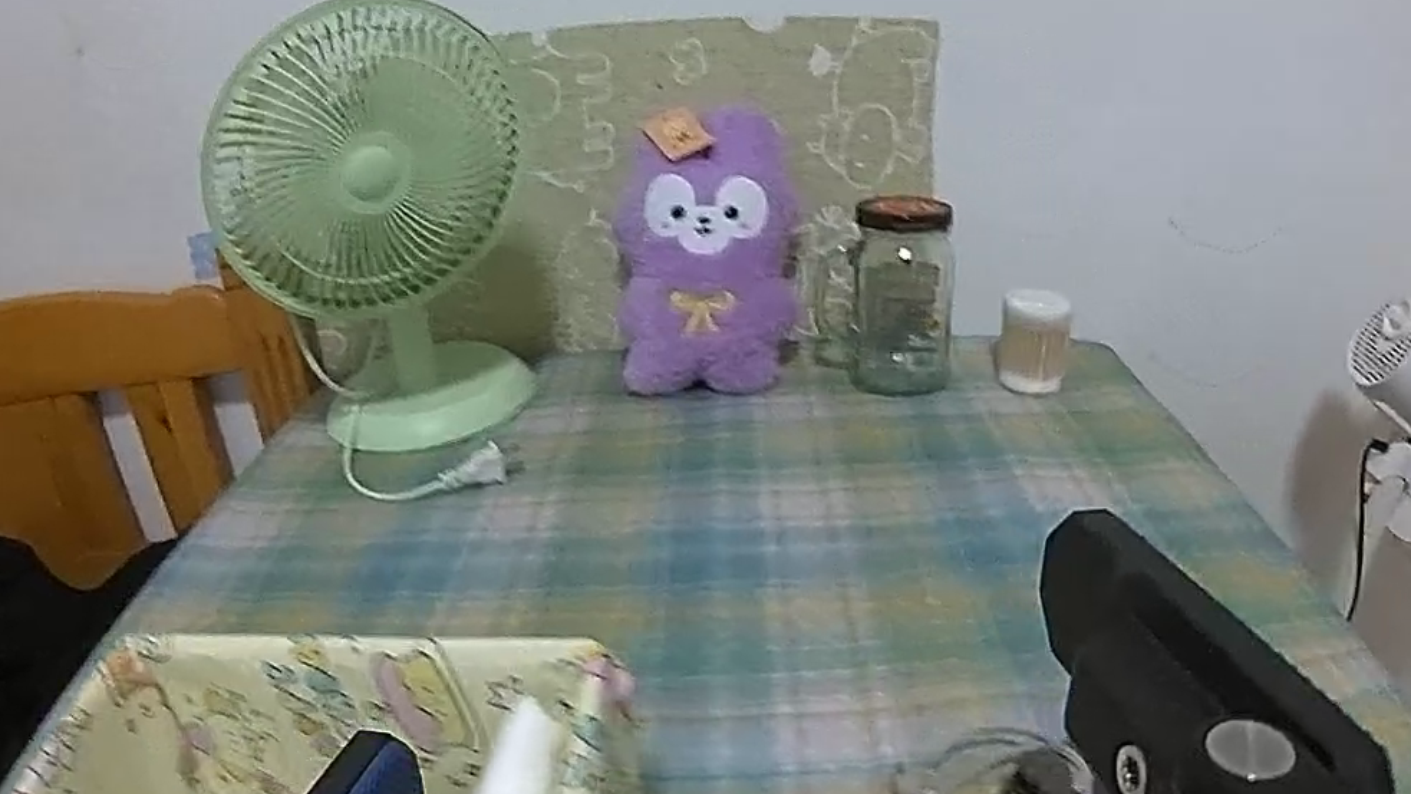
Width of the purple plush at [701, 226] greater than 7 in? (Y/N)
N.
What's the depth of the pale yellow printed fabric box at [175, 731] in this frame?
Around 27.5 cm.
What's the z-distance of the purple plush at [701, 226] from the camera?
That's 63.2 cm.
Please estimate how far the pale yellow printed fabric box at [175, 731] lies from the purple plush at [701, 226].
Estimated: 49.1 cm.
